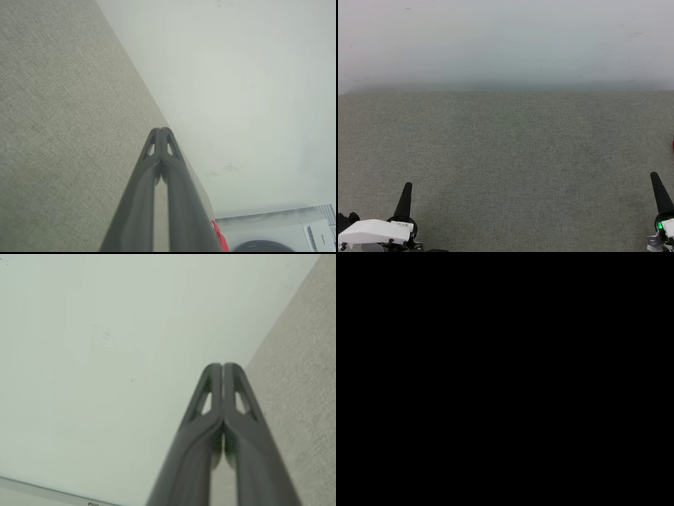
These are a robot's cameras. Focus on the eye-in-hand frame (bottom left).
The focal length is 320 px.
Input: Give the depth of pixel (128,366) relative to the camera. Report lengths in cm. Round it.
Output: 81 centimetres
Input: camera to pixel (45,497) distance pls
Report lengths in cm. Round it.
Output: 122 centimetres
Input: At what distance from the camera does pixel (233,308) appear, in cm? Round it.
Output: 66 centimetres
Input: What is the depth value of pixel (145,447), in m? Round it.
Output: 1.00 metres
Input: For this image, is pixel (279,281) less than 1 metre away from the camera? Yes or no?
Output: yes
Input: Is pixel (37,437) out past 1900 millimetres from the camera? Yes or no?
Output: no
